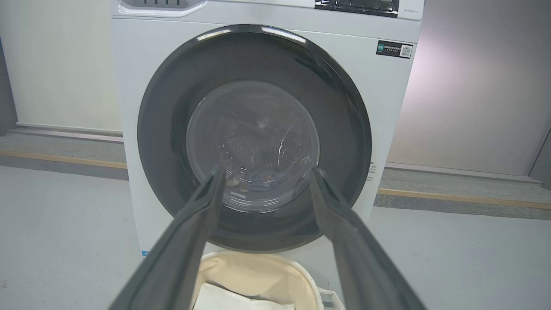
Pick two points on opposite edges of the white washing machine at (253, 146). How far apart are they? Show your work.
True size ≈ 58.3 cm
Opposite edges: (125, 146), (389, 146)
Size in the image = 389 − 125 = 264 px
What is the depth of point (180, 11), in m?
0.37
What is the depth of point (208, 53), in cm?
36.5
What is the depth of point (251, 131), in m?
0.47
